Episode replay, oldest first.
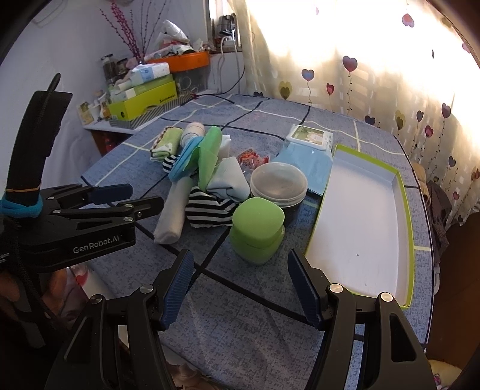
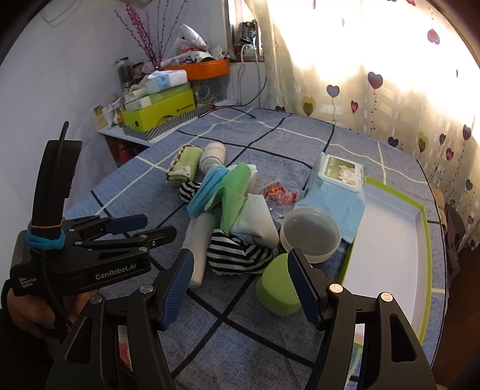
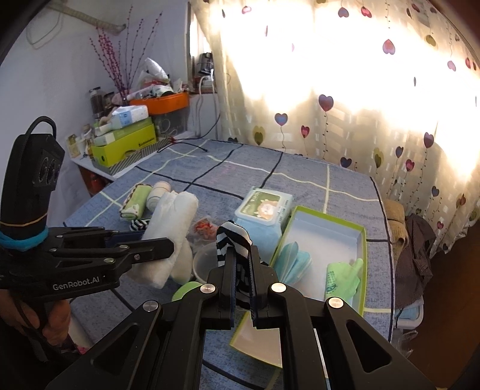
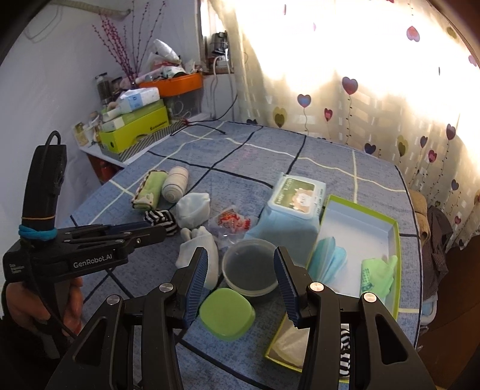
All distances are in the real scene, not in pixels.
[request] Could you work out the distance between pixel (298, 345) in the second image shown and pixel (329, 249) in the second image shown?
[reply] ~11.3 centimeters
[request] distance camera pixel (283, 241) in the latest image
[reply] ~22.9 centimeters
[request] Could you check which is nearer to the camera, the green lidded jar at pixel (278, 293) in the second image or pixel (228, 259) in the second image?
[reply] The green lidded jar at pixel (278, 293) in the second image
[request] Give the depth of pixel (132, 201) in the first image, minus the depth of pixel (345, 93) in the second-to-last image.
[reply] -33.9 centimeters
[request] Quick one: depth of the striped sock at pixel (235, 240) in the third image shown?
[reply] ~12.1 centimeters
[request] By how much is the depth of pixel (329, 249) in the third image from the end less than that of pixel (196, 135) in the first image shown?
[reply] 17.2 centimeters
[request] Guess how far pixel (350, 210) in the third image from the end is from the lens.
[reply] ~21.1 centimeters
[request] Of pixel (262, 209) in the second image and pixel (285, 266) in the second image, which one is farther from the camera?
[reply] Pixel (262, 209) in the second image
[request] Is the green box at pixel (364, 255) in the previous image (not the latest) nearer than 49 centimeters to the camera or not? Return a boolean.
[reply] True
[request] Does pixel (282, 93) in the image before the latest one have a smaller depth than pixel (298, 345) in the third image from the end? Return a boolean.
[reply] False
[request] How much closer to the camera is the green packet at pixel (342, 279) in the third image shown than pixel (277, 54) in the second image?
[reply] 24.8 centimeters
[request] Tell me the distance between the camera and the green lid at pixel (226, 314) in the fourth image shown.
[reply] ~15.8 centimeters
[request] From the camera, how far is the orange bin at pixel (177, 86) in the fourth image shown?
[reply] ~60.6 centimeters
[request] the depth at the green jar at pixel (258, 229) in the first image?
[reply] ~17.1 centimeters
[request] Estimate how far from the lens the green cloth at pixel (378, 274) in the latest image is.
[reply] ~19.9 centimeters
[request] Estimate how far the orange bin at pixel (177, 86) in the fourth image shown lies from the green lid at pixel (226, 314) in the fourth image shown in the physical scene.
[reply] ~77.4 centimeters
